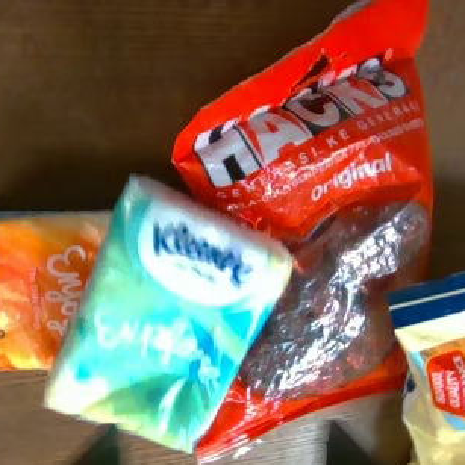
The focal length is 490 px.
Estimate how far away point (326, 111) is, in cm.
16.4
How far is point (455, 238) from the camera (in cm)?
22.8
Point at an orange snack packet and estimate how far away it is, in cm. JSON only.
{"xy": [29, 252], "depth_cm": 14.9}
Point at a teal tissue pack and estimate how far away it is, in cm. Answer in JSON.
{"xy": [190, 274], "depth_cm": 13.6}
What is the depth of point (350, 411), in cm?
23.7
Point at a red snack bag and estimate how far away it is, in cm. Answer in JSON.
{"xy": [302, 152], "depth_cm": 16.1}
